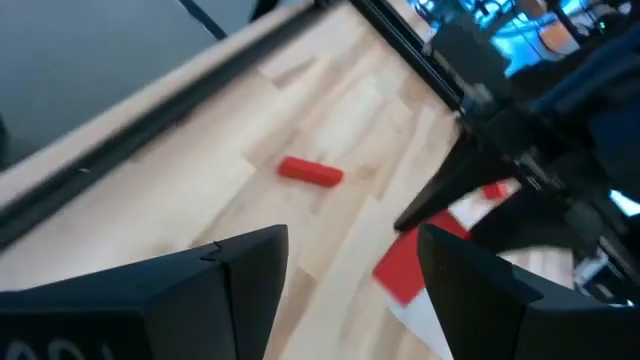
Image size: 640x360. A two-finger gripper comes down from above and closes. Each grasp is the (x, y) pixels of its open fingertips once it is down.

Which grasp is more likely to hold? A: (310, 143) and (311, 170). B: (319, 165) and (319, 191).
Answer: B

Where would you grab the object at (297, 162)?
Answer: [[294, 152], [319, 197]]

